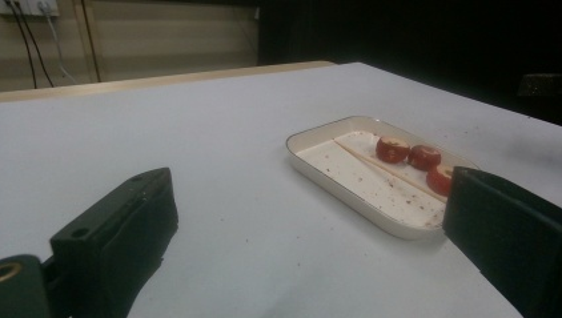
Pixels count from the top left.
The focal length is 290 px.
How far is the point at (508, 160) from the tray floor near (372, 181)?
20.5 cm

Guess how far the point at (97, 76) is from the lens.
127.8 cm

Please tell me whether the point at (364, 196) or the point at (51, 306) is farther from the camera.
the point at (364, 196)

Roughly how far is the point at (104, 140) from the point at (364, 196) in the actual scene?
23.8 cm

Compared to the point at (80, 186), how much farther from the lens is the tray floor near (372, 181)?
5.0 cm

